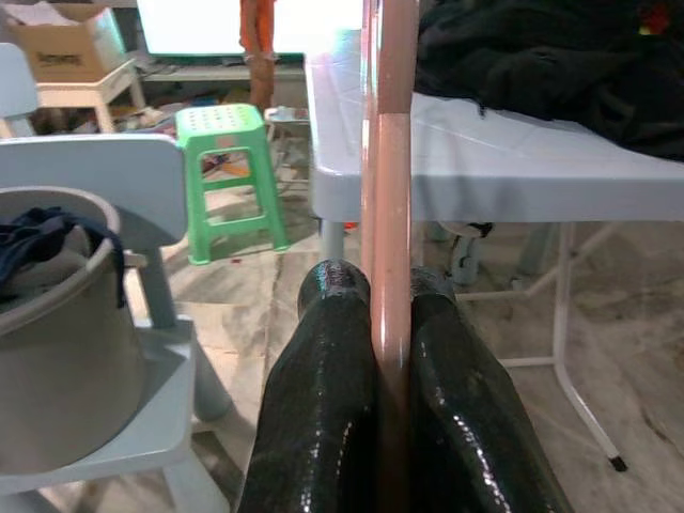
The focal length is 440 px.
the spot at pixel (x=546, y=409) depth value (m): 1.00
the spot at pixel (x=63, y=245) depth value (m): 0.48
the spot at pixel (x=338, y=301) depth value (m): 0.08
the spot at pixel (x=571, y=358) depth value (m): 1.13
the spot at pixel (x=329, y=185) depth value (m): 0.35
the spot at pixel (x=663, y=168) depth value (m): 0.40
